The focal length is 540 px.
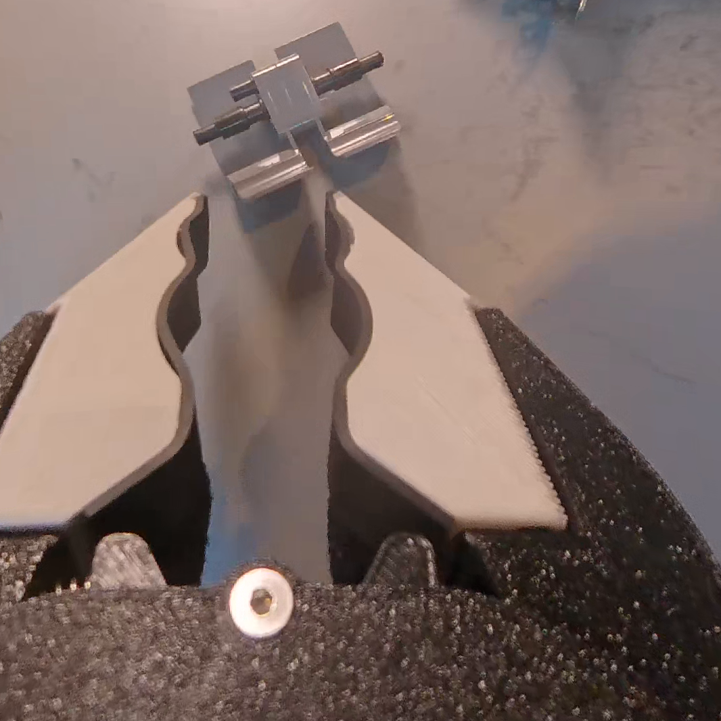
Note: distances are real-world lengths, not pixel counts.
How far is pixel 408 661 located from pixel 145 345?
55 mm

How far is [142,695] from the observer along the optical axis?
0.050m

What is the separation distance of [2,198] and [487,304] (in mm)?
158

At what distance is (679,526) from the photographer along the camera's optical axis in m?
0.074

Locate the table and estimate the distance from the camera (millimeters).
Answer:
(542, 311), 167 millimeters

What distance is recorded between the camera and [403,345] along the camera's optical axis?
3.58 inches

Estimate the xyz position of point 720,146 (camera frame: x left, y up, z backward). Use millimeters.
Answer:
(-107, 66, -173)

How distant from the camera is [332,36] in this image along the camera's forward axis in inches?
6.40

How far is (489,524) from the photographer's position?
0.071 meters

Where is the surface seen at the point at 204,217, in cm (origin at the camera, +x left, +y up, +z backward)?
(3.9, 3.6, -12.8)

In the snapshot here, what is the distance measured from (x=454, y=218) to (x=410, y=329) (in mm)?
85

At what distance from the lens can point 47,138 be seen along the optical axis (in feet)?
0.527

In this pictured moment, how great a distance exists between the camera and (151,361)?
0.082m

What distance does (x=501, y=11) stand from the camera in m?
0.172
